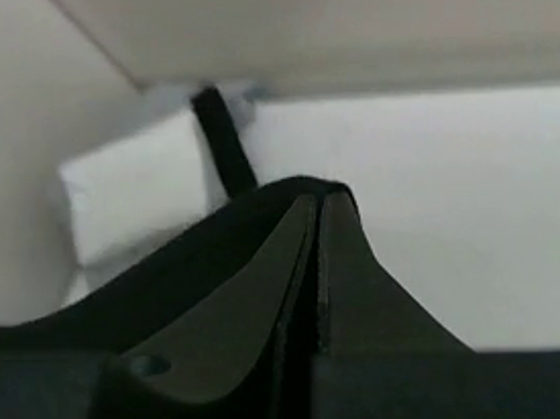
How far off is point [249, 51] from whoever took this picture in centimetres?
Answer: 95.1
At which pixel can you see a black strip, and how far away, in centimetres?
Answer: [225, 141], 89.6 cm
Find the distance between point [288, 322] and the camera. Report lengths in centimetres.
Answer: 9.2
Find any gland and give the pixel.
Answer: no gland visible
